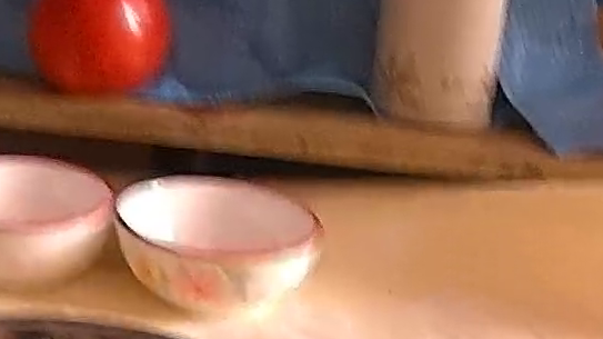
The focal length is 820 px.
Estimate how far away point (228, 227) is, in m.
0.37
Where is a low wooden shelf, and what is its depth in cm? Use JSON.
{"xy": [289, 127], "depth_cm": 38.1}
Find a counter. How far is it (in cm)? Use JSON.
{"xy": [566, 299], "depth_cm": 34.5}
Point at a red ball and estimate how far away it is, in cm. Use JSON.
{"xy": [102, 23], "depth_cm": 38.1}
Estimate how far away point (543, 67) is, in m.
0.41
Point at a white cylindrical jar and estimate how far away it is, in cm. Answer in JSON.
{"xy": [441, 16], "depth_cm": 38.4}
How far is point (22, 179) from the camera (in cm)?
38.3
